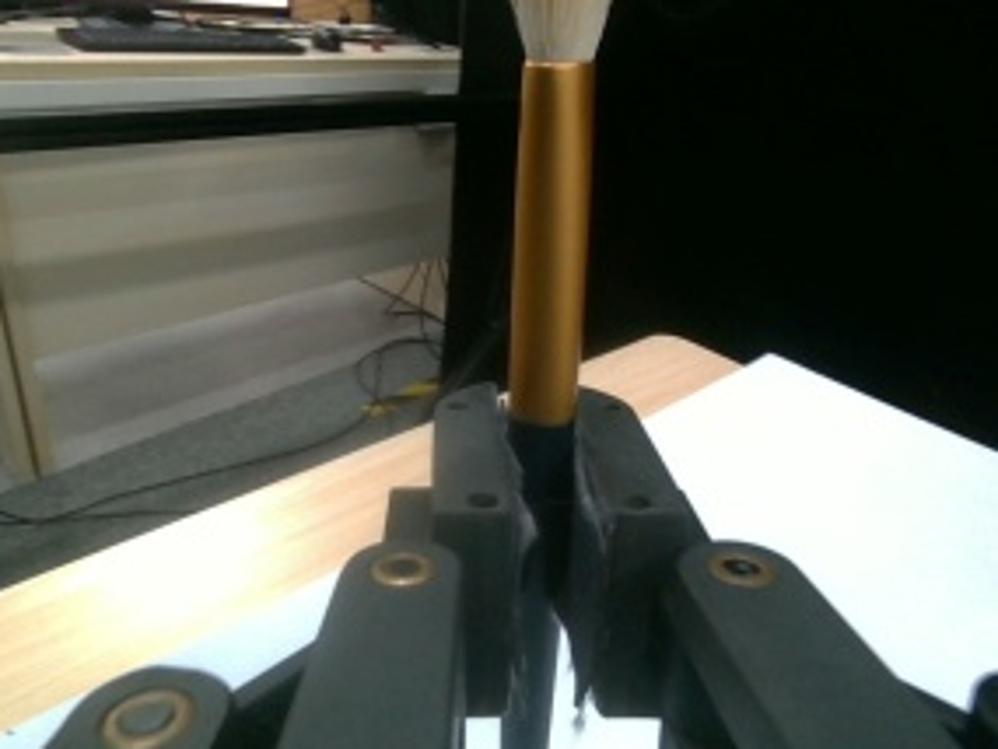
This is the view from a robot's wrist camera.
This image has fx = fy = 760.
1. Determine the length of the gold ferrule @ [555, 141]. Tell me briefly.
Best guess, 1.6 in.
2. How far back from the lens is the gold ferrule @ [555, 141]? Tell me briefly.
Approximately 3.3 in.
